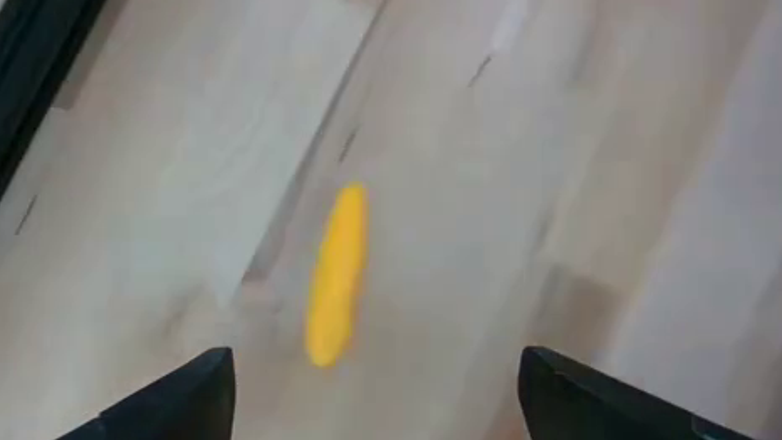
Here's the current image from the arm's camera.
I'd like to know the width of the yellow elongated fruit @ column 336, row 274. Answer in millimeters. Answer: 19 millimeters or so.
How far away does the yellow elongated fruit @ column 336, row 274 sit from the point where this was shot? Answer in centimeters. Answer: Estimated at 19 centimeters.
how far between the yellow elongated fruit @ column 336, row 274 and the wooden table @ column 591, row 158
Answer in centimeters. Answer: It's about 11 centimeters.
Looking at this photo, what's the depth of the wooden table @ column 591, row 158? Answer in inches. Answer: 8 inches or so.
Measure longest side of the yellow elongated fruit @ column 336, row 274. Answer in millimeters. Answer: I'd say 67 millimeters.
